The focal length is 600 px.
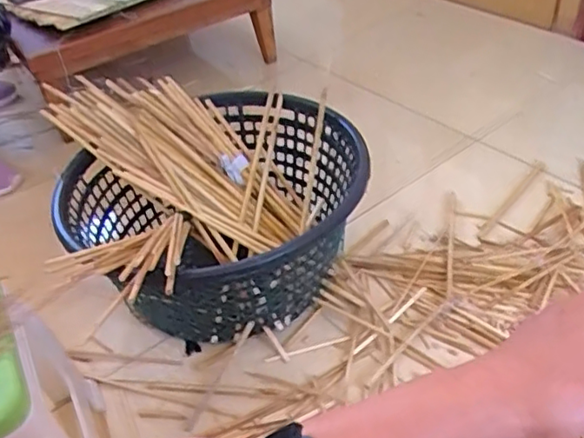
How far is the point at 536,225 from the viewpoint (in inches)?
44.53

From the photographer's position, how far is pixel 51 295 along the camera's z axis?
1.010 m

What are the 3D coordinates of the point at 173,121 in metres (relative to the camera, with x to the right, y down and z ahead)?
(-0.225, -0.186, 1.144)

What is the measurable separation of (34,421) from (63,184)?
520 millimetres

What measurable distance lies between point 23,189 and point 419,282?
95.1 centimetres

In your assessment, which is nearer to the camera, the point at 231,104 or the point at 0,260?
the point at 231,104

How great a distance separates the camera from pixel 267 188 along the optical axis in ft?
3.658

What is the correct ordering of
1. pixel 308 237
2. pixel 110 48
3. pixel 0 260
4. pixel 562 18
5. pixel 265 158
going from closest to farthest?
pixel 308 237 → pixel 265 158 → pixel 0 260 → pixel 110 48 → pixel 562 18

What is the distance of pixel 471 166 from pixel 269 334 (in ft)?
2.027

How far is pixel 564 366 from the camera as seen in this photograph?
0.867ft

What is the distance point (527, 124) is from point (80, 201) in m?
1.007

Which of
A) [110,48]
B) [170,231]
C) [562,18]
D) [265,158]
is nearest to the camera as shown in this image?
[170,231]

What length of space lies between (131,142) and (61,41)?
0.523 metres

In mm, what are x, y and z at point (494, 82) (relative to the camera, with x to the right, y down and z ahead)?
(554, -376, 1651)

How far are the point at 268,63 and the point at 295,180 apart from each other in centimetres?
66.9

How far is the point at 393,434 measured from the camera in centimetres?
27.3

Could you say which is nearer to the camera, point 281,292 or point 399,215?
point 281,292

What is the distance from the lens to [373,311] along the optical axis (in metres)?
0.990

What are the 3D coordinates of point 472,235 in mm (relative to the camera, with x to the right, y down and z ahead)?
(338, 30, 1129)

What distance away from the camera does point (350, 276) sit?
1056 millimetres

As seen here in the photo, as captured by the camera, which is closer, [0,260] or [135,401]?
[135,401]

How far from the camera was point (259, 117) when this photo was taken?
3.914 ft

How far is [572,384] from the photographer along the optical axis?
260mm
